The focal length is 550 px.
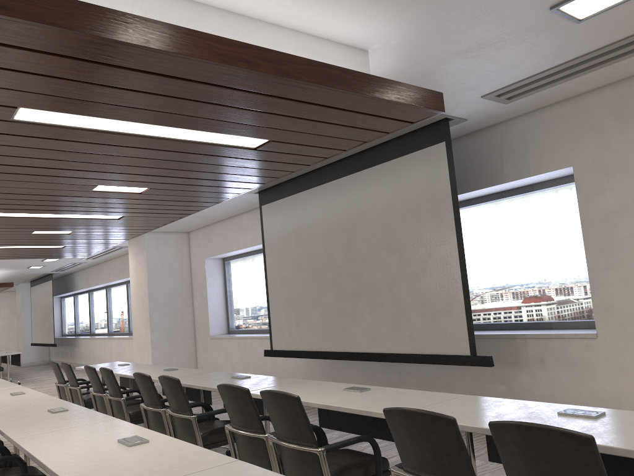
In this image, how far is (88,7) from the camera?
208 centimetres

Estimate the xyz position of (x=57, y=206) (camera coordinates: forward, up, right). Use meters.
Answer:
(5.05, 0.30, -2.38)

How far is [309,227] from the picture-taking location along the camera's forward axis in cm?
660

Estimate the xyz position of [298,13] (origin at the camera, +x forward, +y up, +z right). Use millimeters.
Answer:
(2950, 1204, -98)

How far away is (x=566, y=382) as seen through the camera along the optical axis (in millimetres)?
4768

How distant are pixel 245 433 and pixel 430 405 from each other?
45.1 inches

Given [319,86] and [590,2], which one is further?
[590,2]

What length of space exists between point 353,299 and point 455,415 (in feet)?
10.9

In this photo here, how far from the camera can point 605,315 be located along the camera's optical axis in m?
4.51

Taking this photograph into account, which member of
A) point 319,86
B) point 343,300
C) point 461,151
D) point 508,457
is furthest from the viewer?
point 343,300

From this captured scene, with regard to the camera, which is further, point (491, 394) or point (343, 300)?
point (343, 300)

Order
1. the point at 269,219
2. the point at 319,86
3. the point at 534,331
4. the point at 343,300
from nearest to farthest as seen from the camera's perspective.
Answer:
the point at 319,86, the point at 534,331, the point at 343,300, the point at 269,219

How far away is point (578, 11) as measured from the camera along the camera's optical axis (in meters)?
3.18

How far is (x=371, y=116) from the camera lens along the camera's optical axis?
3.30 meters

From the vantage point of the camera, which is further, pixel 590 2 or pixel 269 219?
pixel 269 219

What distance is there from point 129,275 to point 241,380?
9.47m

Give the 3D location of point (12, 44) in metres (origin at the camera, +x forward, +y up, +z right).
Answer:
(2.09, 0.74, -1.16)

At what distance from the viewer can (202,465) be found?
7.22ft

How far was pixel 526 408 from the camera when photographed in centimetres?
268

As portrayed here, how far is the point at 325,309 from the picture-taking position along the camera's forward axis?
250 inches

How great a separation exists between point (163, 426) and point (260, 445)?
4.94 ft

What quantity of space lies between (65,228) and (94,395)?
74.8 inches

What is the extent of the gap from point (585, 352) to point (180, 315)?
7485mm
